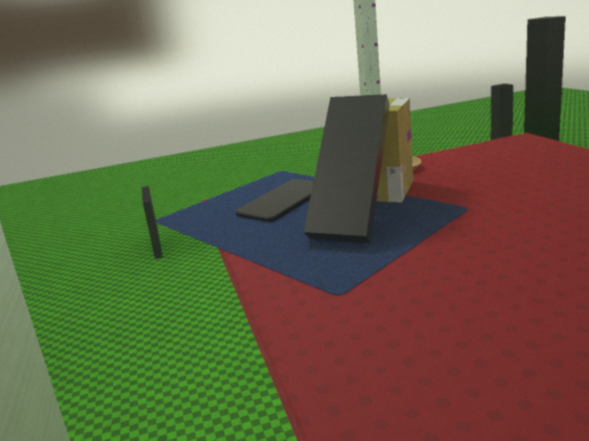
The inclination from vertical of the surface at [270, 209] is 90 degrees.
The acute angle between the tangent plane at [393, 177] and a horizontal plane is 90 degrees.
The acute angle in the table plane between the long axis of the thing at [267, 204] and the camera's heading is 38 degrees.
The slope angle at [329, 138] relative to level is 44 degrees.
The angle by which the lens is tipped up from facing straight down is 67 degrees.
